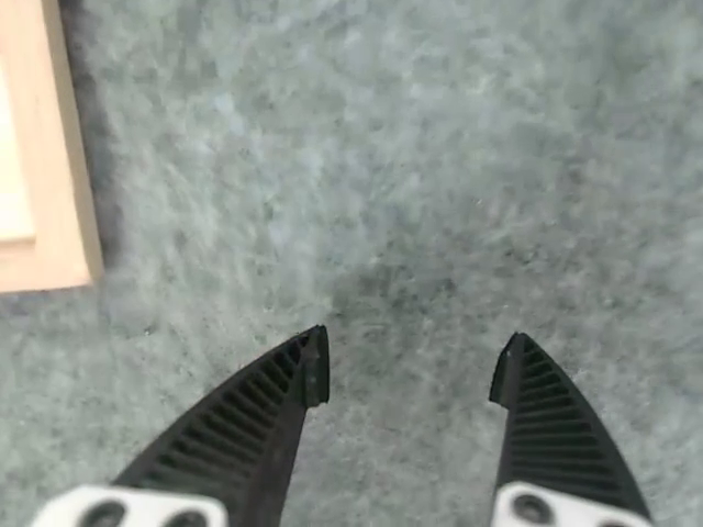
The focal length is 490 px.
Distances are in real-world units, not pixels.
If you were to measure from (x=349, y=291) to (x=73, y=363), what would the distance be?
0.238 ft

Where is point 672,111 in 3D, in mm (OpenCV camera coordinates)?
(81, -40, 129)

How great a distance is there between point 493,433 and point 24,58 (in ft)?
0.49

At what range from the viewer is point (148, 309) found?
12.6 centimetres

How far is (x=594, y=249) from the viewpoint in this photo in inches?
5.33

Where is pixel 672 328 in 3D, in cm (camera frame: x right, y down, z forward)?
(8.9, 1.9, 14.3)

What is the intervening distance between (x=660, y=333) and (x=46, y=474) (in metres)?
0.17

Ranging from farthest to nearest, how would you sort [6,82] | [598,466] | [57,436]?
[57,436] > [6,82] > [598,466]

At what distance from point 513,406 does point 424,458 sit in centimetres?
5.4

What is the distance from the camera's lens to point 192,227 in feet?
0.40

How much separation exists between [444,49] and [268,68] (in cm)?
4.2

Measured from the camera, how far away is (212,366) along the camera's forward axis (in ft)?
0.43

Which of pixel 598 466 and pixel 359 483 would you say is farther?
pixel 359 483

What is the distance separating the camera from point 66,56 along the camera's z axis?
0.11 metres

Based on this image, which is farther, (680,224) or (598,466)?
(680,224)

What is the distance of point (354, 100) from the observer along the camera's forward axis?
12.0 centimetres

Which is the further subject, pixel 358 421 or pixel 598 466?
pixel 358 421

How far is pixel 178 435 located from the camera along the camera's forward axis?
0.280 ft

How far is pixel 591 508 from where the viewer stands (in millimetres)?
74

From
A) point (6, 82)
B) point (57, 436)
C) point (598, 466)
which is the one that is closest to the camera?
point (598, 466)

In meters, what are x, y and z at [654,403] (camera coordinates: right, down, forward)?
(0.087, 0.041, 0.148)

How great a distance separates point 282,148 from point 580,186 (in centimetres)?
7.8

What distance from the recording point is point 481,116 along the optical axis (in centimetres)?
12.4
